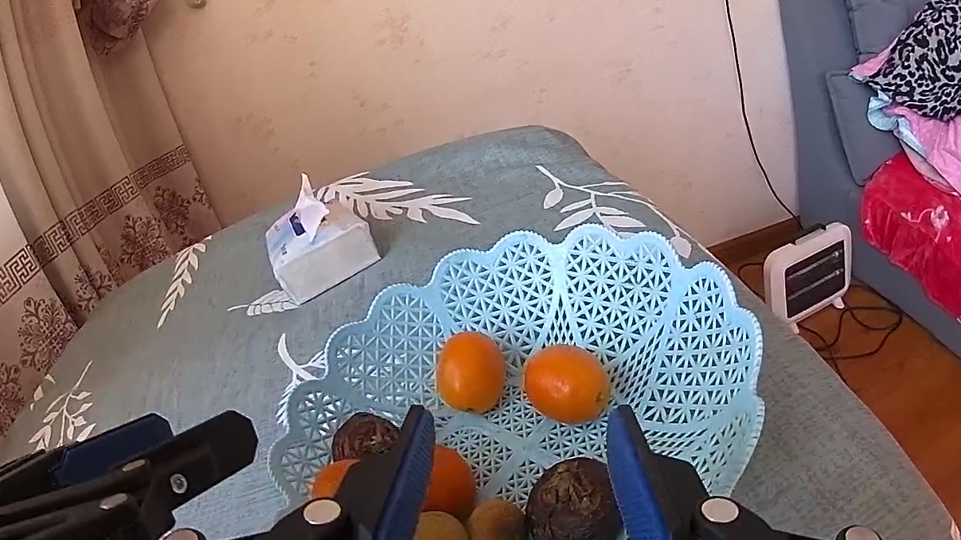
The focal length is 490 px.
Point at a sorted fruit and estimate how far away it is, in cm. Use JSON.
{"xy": [470, 369], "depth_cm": 23.9}
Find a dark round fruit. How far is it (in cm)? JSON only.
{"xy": [572, 513], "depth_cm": 16.3}
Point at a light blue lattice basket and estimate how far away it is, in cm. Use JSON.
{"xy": [678, 347], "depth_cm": 21.7}
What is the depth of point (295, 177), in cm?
114.5
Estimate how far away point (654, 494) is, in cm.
8.3
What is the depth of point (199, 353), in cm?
38.8
